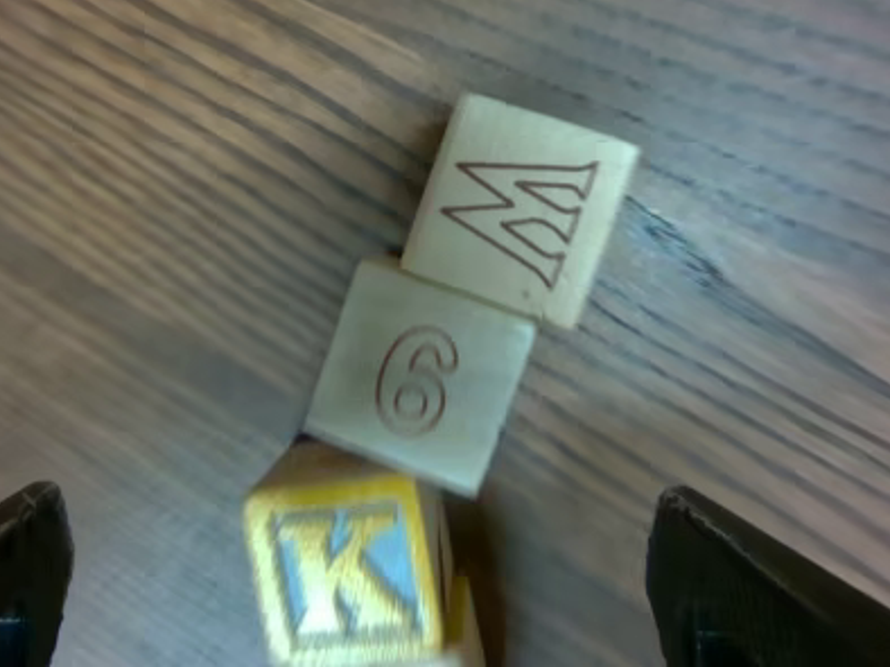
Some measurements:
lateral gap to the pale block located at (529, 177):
2.7 centimetres right
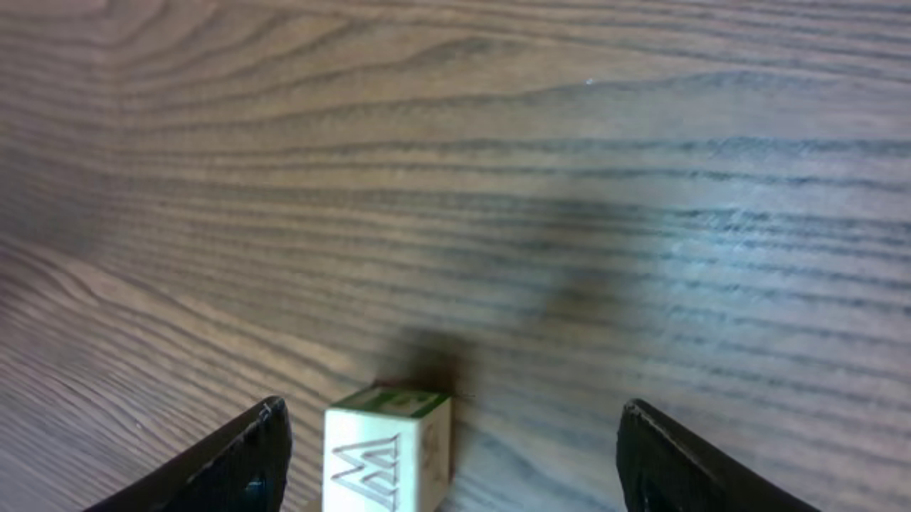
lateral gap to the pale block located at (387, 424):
1.7 centimetres left
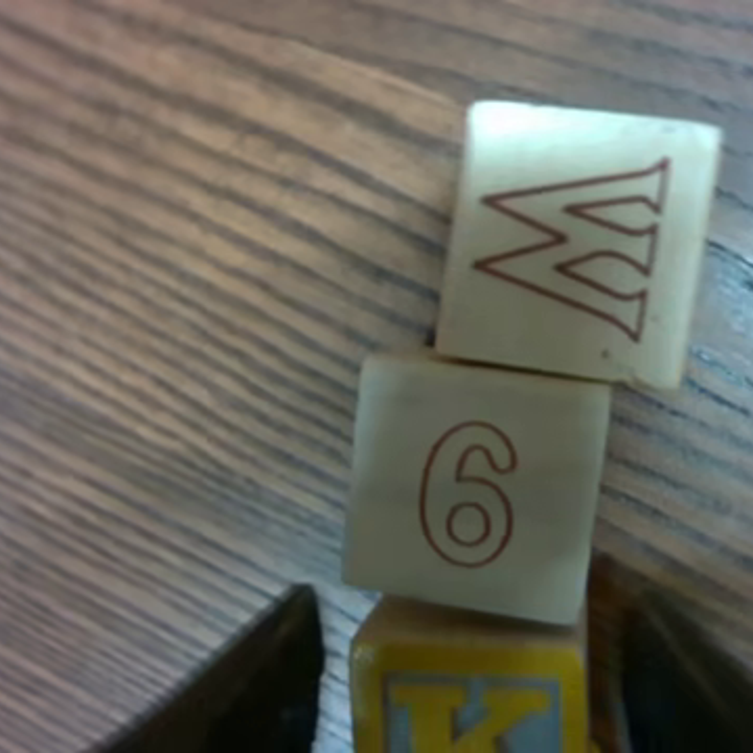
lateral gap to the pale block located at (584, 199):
1.3 centimetres right
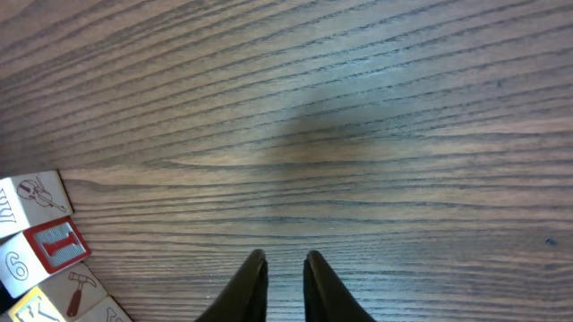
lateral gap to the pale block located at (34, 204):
14.7 centimetres left
